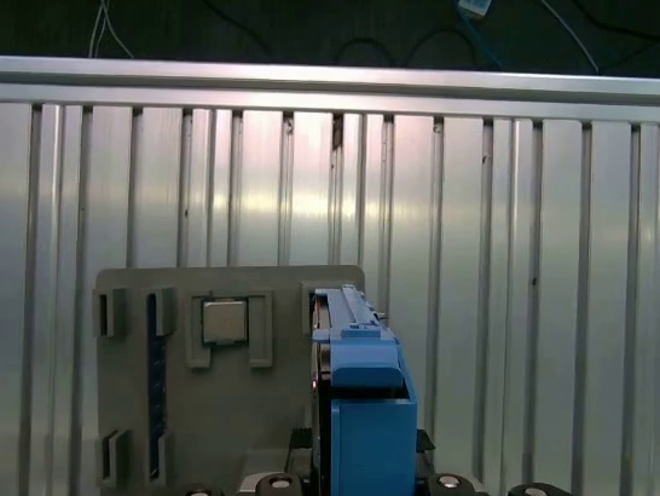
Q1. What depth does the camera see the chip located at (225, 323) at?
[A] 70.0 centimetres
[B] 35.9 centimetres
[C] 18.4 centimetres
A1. [B] 35.9 centimetres

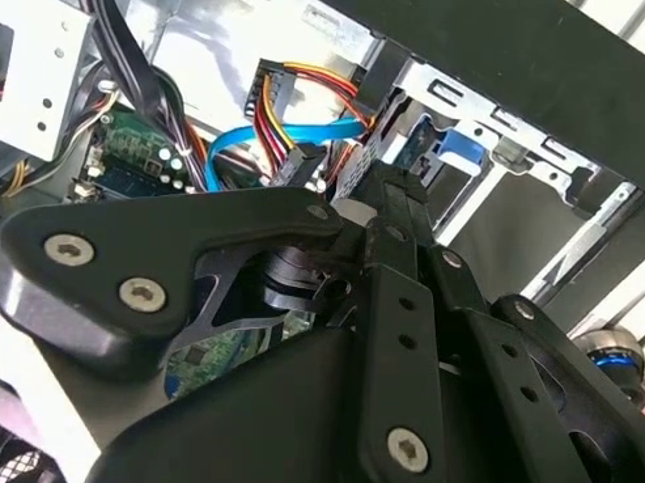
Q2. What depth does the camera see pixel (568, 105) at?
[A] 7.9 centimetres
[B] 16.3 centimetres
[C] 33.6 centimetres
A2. [B] 16.3 centimetres

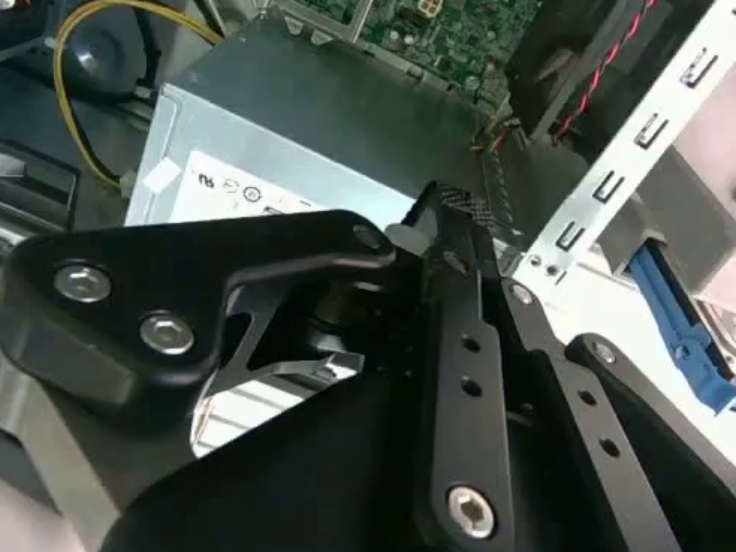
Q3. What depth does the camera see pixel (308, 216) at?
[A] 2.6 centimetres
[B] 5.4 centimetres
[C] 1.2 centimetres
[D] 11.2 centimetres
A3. [D] 11.2 centimetres

